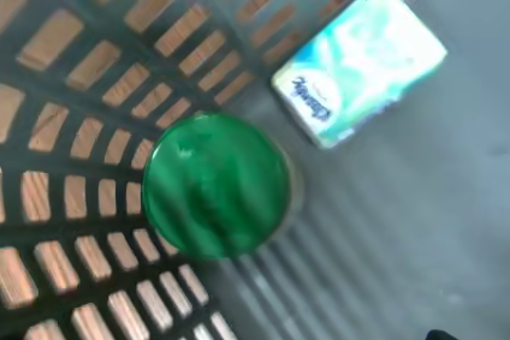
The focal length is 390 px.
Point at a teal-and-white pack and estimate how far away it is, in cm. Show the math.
Pixel: (360, 70)
Edges: (323, 27), (388, 105)
Size in the image = √((388 - 323)² + (105 - 27)²) = 102 px
Actual size ≈ 5.4 cm
Depth = focal length × actual size / size in the image = 390 × 5.4 / 102 = 20.6 cm
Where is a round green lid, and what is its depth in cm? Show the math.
Pixel: (215, 186)
Edges: (152, 152), (280, 225)
Size in the image = √((280 - 152)² + (225 - 152)²) = 147 px
Actual size ≈ 6.8 cm
Depth = focal length × actual size / size in the image = 390 × 6.8 / 147 = 18.0 cm
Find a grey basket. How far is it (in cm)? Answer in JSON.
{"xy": [7, 182], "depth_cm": 15.5}
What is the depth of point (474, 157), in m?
0.213
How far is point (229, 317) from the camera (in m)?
0.254
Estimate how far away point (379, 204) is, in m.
0.229
